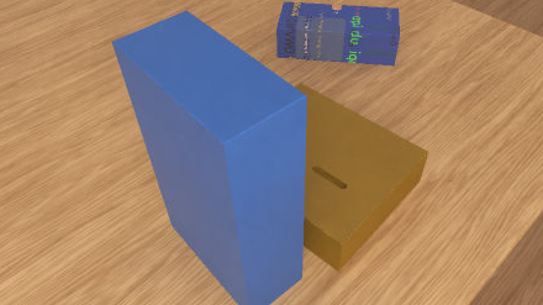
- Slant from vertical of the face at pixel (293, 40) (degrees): 0 degrees
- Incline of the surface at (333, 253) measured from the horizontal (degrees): 90 degrees
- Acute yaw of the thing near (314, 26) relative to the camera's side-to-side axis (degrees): 9 degrees
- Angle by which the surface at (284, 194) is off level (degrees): 90 degrees
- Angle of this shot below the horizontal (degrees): 47 degrees
